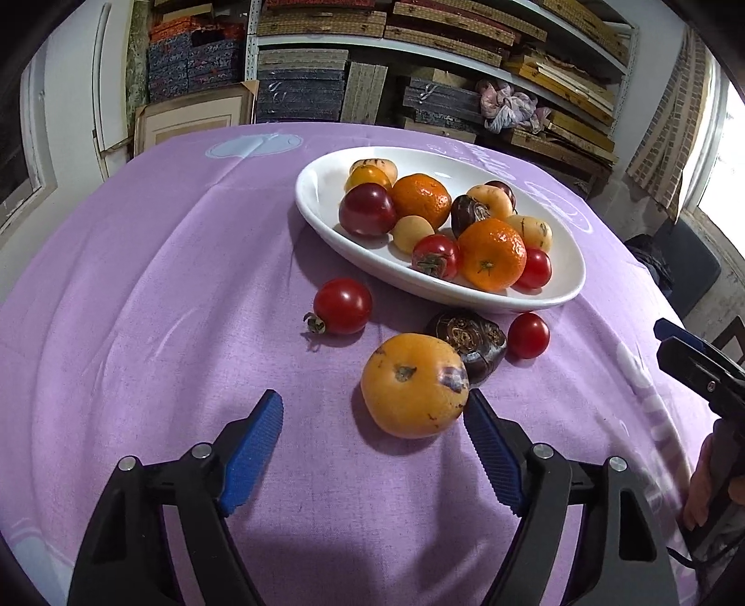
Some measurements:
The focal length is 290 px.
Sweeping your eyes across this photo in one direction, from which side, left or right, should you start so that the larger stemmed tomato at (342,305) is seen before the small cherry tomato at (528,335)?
Left
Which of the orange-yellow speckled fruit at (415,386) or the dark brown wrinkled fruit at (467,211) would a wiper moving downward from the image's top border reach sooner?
The dark brown wrinkled fruit
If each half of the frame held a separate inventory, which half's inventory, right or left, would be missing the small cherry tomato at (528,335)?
Left
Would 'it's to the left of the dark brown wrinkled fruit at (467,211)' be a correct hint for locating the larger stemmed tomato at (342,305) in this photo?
Yes
